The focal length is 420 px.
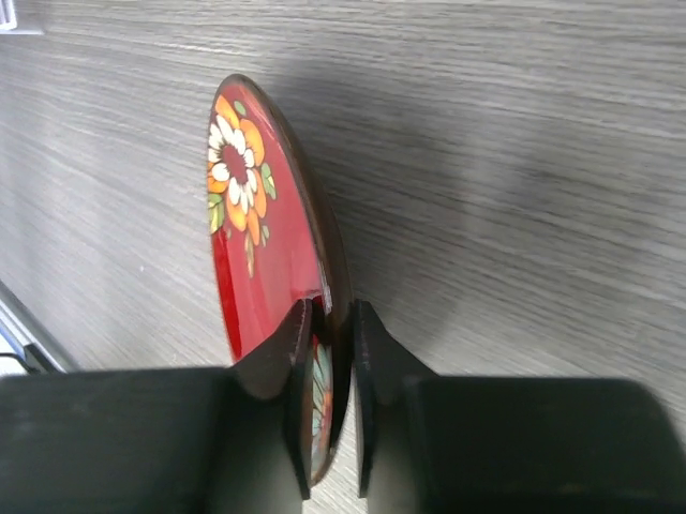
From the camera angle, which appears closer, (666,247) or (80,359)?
(666,247)

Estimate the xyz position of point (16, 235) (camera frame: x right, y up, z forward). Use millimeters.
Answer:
(-376, 25, 476)

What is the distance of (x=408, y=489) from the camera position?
4.5 centimetres

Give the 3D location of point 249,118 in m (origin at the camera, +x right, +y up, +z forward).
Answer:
(-0.035, 0.051, 0.155)

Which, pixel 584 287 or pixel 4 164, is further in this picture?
pixel 4 164

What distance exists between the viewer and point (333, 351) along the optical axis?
119 millimetres

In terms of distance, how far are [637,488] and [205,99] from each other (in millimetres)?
238

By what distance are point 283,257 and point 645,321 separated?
0.417 ft

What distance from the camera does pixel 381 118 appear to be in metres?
0.16

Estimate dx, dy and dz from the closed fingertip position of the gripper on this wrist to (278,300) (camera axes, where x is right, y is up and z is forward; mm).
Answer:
(-27, -1, 37)

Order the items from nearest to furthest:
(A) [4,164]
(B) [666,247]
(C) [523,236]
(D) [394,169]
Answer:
(B) [666,247] < (C) [523,236] < (D) [394,169] < (A) [4,164]

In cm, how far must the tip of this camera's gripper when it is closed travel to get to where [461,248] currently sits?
5.1

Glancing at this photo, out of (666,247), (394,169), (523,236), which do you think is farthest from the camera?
(394,169)

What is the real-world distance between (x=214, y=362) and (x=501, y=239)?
210 millimetres

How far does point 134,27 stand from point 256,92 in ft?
0.53

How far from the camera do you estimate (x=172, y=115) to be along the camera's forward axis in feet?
0.80

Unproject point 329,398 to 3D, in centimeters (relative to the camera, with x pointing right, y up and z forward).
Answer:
(-0.4, -4.1, 12.1)

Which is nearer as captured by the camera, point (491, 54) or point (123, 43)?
point (491, 54)

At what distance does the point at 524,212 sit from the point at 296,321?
0.274 feet

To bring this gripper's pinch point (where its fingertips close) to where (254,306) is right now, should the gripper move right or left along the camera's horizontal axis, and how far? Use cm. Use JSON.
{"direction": "left", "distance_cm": 4.1}

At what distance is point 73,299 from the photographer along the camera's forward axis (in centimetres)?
41.5

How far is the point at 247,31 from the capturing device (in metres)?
0.19

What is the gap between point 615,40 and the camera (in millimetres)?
114

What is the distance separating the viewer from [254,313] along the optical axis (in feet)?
0.68

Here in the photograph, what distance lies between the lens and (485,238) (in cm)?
14.9

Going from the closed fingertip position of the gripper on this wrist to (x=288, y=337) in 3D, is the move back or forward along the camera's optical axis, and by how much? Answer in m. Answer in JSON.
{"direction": "back", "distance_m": 0.048}

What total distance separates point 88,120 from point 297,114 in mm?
211
